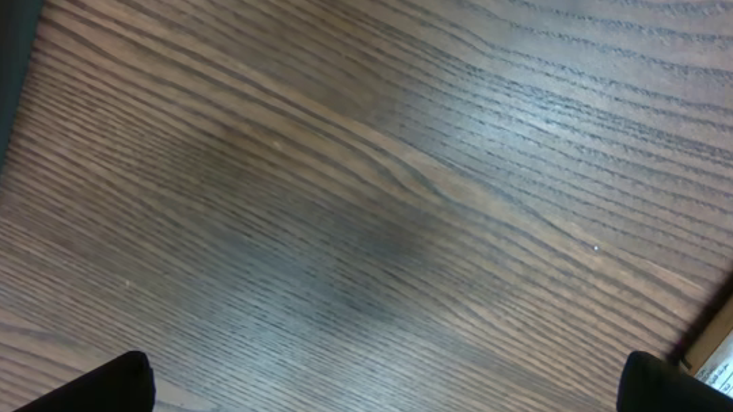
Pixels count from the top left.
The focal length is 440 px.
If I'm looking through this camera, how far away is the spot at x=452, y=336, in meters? around 0.211 m
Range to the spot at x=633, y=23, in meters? around 0.179 m
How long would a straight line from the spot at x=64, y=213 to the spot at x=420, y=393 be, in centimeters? around 19.3 cm
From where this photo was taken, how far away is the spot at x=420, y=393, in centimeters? around 21.9 cm
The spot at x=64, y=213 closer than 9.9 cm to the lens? no
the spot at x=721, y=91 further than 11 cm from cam yes
